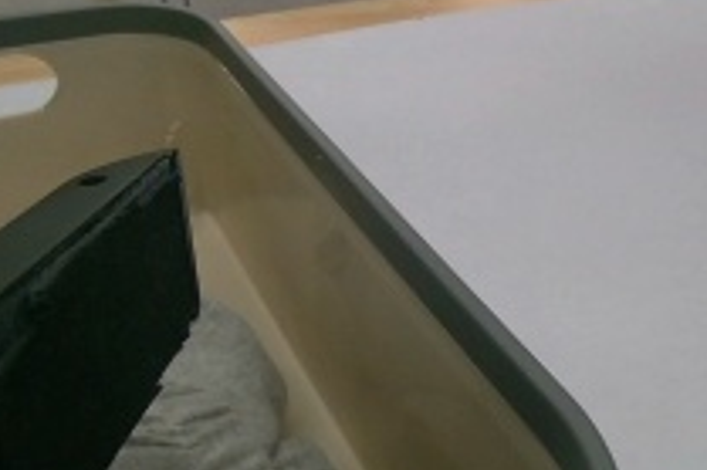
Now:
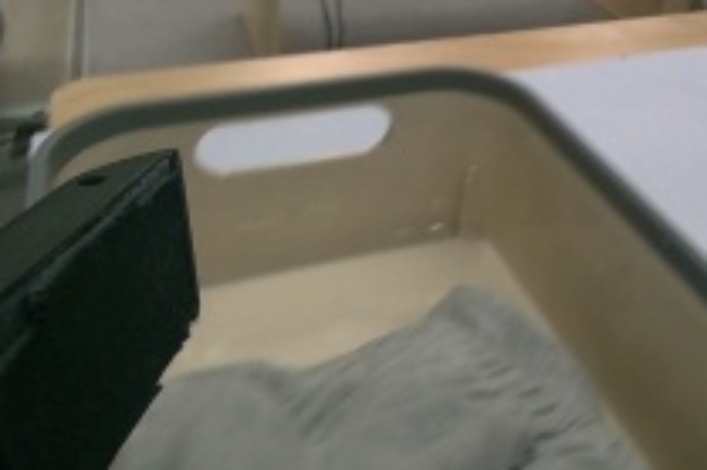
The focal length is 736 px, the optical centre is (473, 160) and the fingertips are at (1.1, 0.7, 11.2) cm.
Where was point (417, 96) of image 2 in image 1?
[85, 40]
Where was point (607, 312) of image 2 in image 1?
[318, 292]
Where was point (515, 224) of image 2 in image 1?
[228, 191]
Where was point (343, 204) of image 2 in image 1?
[12, 175]
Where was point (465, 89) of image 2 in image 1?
[146, 29]
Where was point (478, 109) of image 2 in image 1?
[165, 52]
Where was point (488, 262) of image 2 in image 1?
[214, 239]
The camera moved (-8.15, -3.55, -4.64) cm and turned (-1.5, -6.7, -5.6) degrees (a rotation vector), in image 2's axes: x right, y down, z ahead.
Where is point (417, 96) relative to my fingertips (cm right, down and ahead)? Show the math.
Same point in image 1: (85, 40)
Lens distortion: small
Corrected for the turn = (85, 40) rotated by (1.5, 6.7, 5.6) degrees = (201, -5)
Disparity in x = 201 - 417 = -216 px
Pixels from centre = 201 - 473 = -272 px
Depth = (focal length · move right - pixels from centre · move ahead) / disparity = (736 · (-8.15) - (-272) · (-4.64)) / (-216) = (-5998.4 - 1262.08) / (-216) = -7260.48 / (-216) = 33.6 cm
Right of the camera = (x - centre x) · depth / focal length = (417 - 473) · 33.6 / 736 = -2.6 cm
Down from the camera = (y - centre y) · depth / focal length = (96 - 160) · 33.6 / 736 = -2.9 cm
Offset = (right, down, depth) - fingertips = (-2.6, -2.9, 33.6) - (1.1, 0.7, 11.2) = (-3.7, -3.6, 22.4) cm
Between the fingers? no
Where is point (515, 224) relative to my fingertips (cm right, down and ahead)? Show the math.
Same point in image 1: (228, 191)
Lens distortion: small
Corrected for the turn = (228, 191) rotated by (1.5, 6.7, 5.6) degrees = (320, 152)
Disparity in x = 320 - 515 = -195 px
Pixels from centre = 320 - 473 = -153 px
Depth = (focal length · move right - pixels from centre · move ahead) / disparity = (736 · (-8.15) - (-153) · (-4.64)) / (-195) = (-5998.4 - 709.92) / (-195) = -6708.32 / (-195) = 34.4 cm
Right of the camera = (x - centre x) · depth / focal length = (515 - 473) · 34.4 / 736 = 2.0 cm
Down from the camera = (y - centre y) · depth / focal length = (224 - 160) · 34.4 / 736 = 3.0 cm
Offset = (right, down, depth) - fingertips = (2.0, 3.0, 34.4) - (1.1, 0.7, 11.2) = (0.9, 2.3, 23.2) cm
Between the fingers? no
